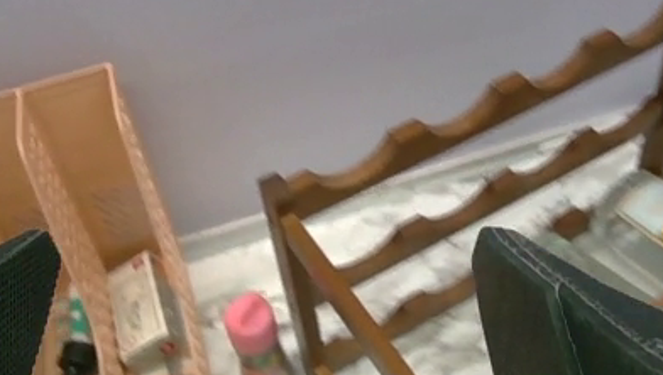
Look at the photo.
Q: For this image, determine the depth of the surface at (225, 367).
A: about 727 mm
Q: Tell me which of the surface at (575, 196) and the small pink-capped bottle seen at (256, 347) sits nearer to the lens.
A: the small pink-capped bottle seen at (256, 347)
Q: Now determine: the surface at (557, 12) or the surface at (587, 372), which is farther from the camera?
A: the surface at (557, 12)
Q: Give me the range from the camera to the surface at (484, 298).
A: about 148 mm
Q: Looking at this photo, what's the depth of the surface at (237, 103)?
A: about 740 mm
Q: Depth reading at the surface at (197, 53)?
A: about 684 mm
Q: Using depth, how far is the small pink-capped bottle seen at (256, 347) from the surface at (575, 196)?
A: about 419 mm
